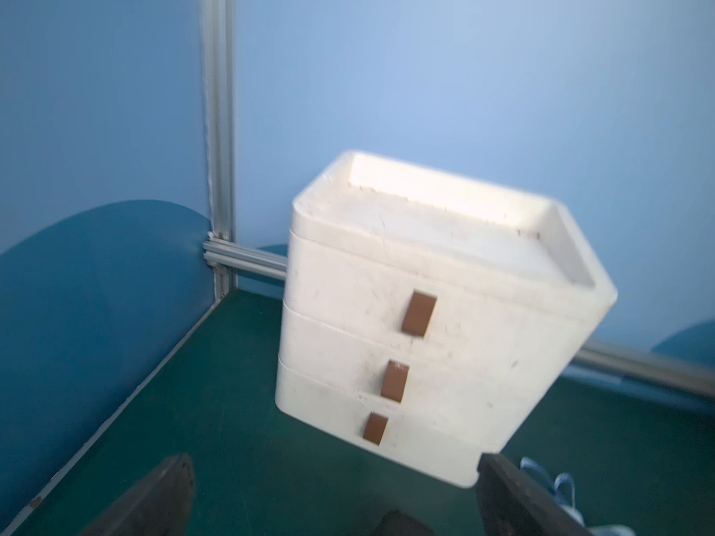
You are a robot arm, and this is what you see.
the spot at (167, 95) camera distance:
38.0 cm.
the spot at (449, 209) depth estimate:
40.0 cm.
camera range to the spot at (178, 258):
44.7 cm.
depth reading for the spot at (19, 472):
24.8 cm.
